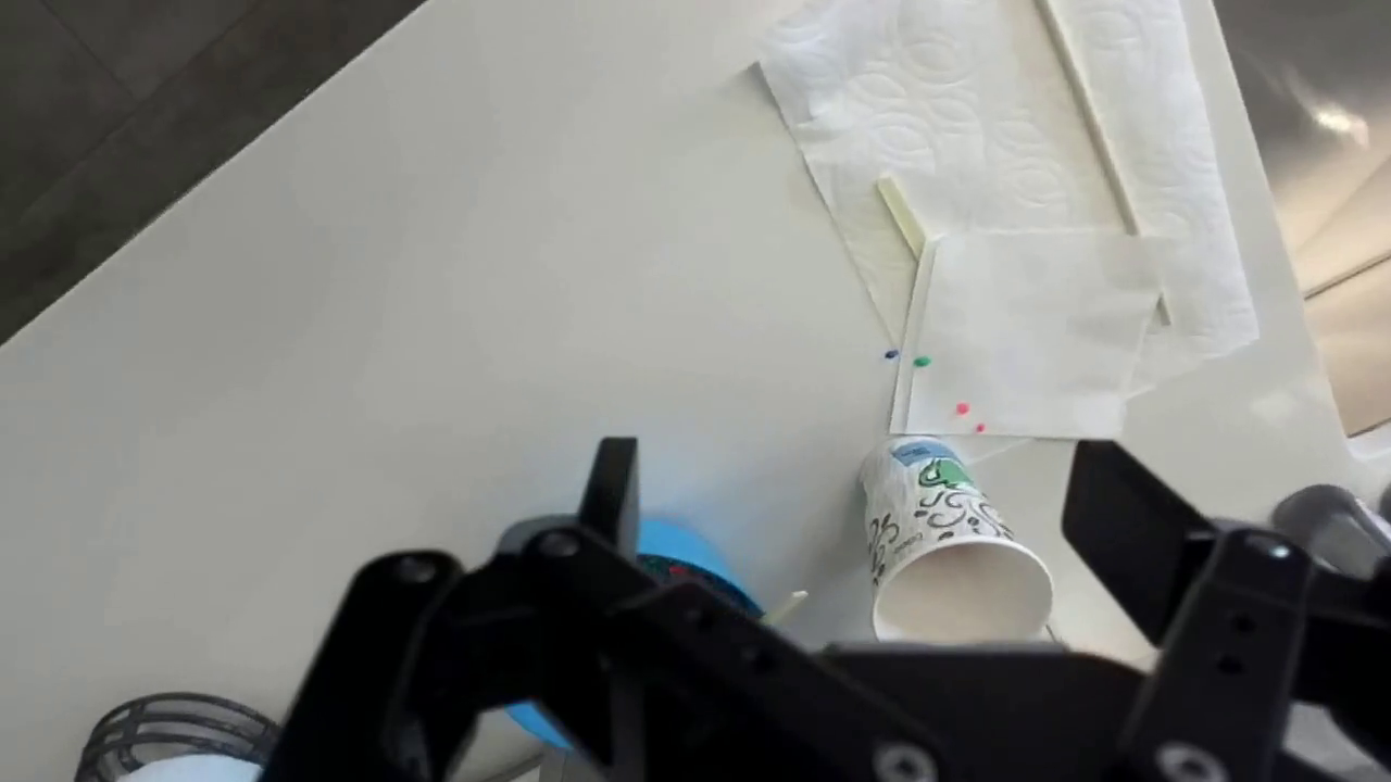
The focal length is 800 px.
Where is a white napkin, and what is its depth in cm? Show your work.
Pixel: (1036, 302)
Edges: (909, 330), (1142, 337)
Span in pixels = √((1142 - 909)² + (337 - 330)²) = 233 px
Real span ≈ 12.8 cm
Distance from the camera = focal length · real span / span in pixels = 800 · 12.8 / 233 = 43.9 cm
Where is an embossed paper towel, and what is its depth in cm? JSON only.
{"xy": [929, 96], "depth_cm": 37.9}
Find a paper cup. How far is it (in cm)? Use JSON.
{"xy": [963, 584], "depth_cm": 41.7}
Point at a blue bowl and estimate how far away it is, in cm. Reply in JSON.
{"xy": [668, 541], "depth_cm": 46.3}
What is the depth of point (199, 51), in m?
1.250
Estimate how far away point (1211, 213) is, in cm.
40.4
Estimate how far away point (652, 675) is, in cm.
8.7
